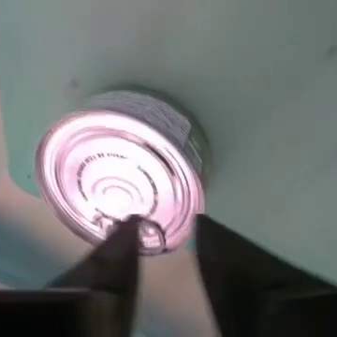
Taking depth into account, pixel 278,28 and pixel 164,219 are 3.5 in apart.
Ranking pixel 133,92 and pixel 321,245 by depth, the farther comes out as pixel 321,245.
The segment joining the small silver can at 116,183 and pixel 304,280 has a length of 3.4 in.
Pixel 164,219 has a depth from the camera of 5.3 in.
